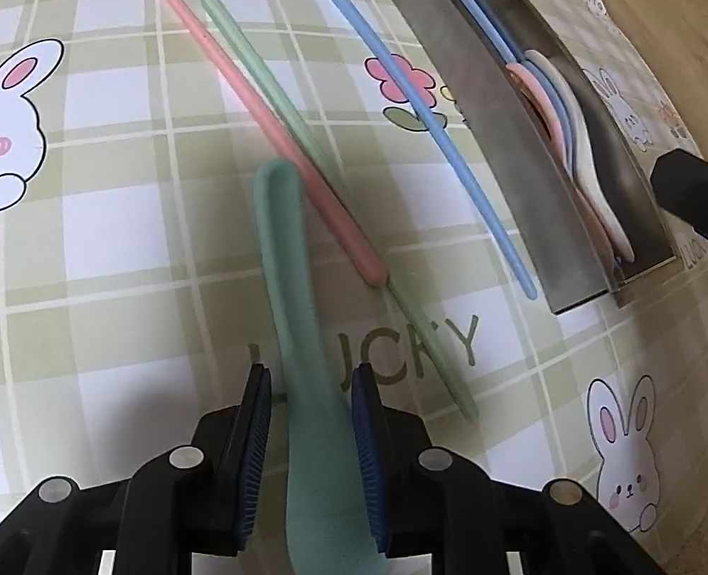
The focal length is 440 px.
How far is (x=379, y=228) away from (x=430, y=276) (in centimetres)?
2.7

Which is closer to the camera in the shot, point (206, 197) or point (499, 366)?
point (206, 197)

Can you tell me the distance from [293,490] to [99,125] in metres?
0.145

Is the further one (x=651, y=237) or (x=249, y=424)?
(x=651, y=237)

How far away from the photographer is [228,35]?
0.173 m

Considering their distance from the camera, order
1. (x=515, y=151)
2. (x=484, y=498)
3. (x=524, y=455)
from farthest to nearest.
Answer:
(x=515, y=151)
(x=524, y=455)
(x=484, y=498)

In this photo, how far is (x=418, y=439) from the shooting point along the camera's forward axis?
0.088 meters

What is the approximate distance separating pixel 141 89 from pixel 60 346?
4.13 inches

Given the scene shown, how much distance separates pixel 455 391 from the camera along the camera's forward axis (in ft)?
0.517

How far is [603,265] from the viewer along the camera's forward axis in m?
0.156

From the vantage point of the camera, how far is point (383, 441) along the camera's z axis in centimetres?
8.7

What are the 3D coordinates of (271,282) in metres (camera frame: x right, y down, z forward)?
(-0.027, -0.002, 0.140)

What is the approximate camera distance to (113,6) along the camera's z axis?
0.506 ft

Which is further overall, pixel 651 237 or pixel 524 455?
pixel 651 237

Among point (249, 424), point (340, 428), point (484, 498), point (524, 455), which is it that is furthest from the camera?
point (524, 455)

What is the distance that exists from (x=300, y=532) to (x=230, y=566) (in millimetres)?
24

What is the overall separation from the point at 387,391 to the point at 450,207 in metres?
0.086

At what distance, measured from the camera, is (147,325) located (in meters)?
0.123

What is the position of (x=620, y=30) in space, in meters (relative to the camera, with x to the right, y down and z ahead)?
(0.403, -0.361, 0.471)

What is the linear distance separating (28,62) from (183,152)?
9.0 cm

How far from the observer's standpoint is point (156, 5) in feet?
0.539

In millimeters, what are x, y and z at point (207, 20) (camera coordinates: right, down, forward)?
(-68, -127, 172)

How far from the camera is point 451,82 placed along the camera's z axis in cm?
21.4
